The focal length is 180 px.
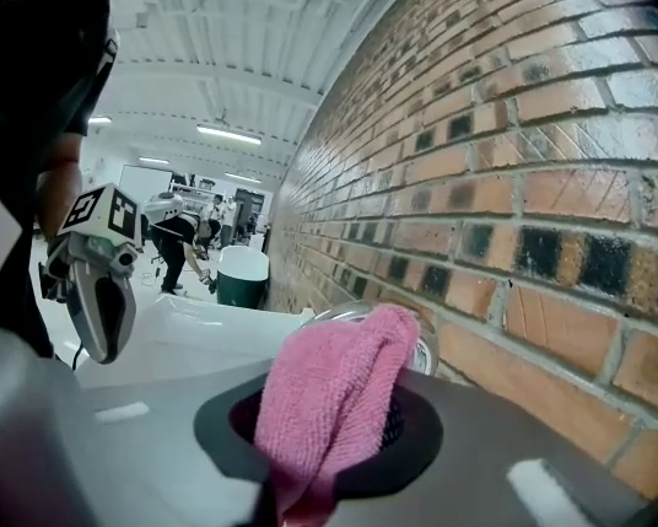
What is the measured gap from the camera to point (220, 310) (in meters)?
0.51

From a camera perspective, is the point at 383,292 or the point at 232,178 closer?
the point at 383,292

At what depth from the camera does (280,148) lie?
3.77 metres

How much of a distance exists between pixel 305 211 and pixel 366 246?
767 millimetres

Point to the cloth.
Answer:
(327, 415)

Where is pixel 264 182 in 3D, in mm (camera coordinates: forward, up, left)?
(4691, 2229, 1755)

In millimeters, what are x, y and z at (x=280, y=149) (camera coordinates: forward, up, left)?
(3826, 2648, 1106)

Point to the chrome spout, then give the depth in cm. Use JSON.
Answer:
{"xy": [426, 348], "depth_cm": 13.7}

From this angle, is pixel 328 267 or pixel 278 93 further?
pixel 278 93

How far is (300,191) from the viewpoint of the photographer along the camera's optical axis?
1.44 m

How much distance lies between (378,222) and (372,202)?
69 mm

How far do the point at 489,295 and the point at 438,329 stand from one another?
0.254 feet

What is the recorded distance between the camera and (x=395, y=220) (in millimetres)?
337

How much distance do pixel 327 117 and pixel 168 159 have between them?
5.29 meters

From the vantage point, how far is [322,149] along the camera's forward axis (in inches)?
41.28

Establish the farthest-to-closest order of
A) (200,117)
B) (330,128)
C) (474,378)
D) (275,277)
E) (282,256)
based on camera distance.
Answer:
1. (200,117)
2. (275,277)
3. (282,256)
4. (330,128)
5. (474,378)

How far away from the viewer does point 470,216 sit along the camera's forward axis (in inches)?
7.84

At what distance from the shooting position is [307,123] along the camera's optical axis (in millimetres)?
2764

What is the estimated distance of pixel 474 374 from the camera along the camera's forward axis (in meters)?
0.15
